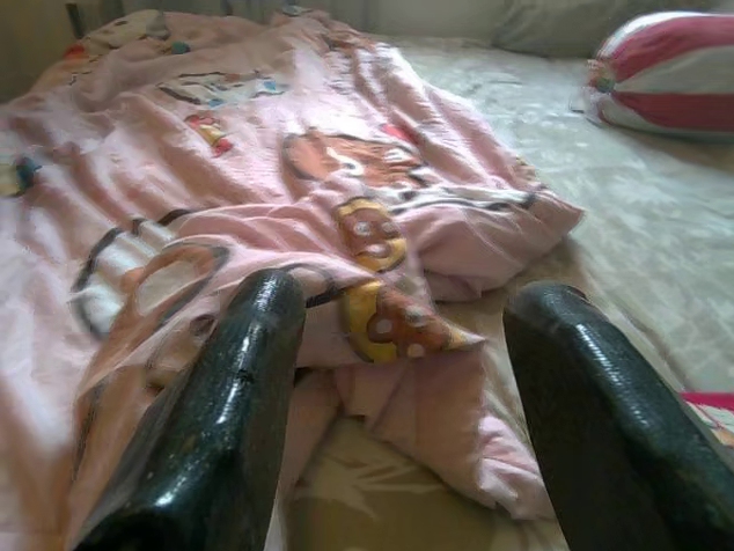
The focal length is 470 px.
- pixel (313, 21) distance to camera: 96 cm
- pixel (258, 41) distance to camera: 87 cm
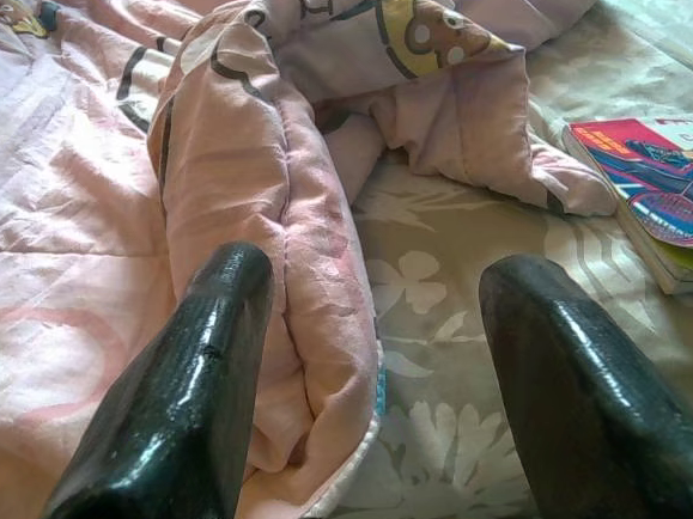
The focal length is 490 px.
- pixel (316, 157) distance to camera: 20 cm
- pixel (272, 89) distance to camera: 21 cm
